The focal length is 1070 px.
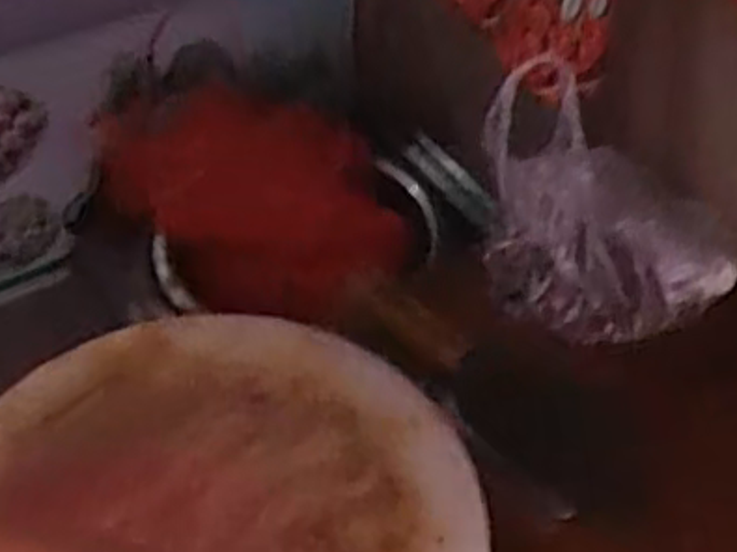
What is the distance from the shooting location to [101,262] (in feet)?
5.22

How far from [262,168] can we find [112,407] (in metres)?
0.56

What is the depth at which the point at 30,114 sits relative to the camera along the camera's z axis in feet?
4.61

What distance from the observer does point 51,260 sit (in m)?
1.56

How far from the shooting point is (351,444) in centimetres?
84.8

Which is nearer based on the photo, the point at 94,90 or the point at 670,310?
the point at 670,310

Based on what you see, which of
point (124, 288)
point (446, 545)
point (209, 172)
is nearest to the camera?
point (446, 545)

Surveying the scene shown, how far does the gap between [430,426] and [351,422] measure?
0.06 meters

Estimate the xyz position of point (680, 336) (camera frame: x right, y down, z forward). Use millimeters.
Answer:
(290, 57, 1010)

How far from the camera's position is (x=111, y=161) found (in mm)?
1474

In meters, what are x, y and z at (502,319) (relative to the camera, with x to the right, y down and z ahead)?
(0.132, 0.043, 1.061)

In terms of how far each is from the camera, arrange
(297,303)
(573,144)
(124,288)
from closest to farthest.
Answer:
1. (573,144)
2. (297,303)
3. (124,288)

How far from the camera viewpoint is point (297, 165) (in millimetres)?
1303

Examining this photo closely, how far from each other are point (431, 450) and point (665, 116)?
25.50 inches

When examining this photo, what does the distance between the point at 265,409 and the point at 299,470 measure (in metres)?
0.06

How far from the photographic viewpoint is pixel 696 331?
1010mm

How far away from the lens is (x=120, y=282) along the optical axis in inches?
63.15

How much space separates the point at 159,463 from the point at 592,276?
42.8 cm

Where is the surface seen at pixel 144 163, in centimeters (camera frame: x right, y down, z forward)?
(-30.2, -15.2, 144.6)

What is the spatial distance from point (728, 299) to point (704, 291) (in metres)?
0.02

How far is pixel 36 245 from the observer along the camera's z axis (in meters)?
1.53

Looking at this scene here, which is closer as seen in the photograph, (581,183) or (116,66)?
(581,183)
